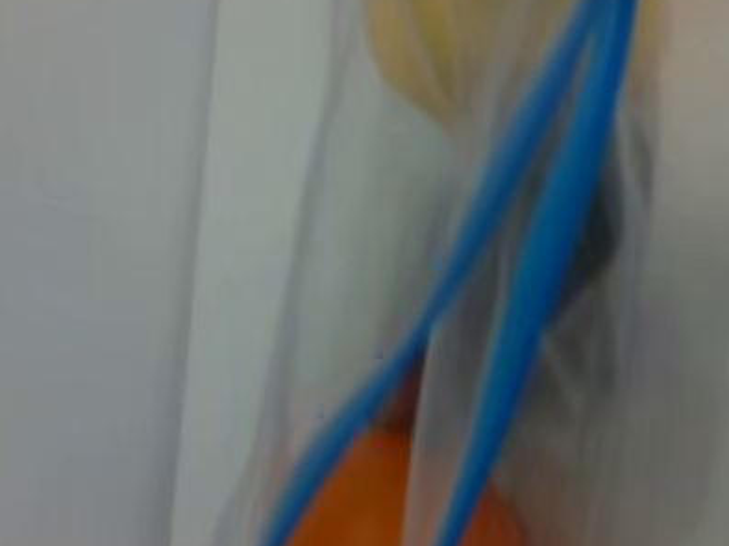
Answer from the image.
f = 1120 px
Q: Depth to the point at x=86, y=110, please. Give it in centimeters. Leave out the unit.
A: 46.1
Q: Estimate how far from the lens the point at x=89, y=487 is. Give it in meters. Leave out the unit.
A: 0.477
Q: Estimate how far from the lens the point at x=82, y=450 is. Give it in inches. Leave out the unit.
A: 18.7
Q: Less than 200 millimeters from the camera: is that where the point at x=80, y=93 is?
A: no
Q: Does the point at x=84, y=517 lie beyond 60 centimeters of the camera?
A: no
